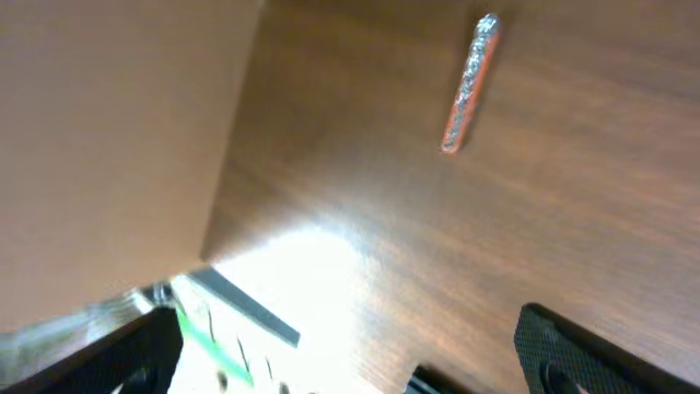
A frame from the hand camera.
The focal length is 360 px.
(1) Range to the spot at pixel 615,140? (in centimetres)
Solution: 29.2 centimetres
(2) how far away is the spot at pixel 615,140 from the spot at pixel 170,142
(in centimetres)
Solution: 46.3 centimetres
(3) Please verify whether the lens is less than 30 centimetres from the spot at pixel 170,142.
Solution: nope
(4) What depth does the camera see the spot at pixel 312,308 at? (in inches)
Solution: 17.9 inches
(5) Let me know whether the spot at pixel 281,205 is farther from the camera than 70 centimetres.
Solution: nope
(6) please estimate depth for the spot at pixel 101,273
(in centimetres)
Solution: 43.3 centimetres
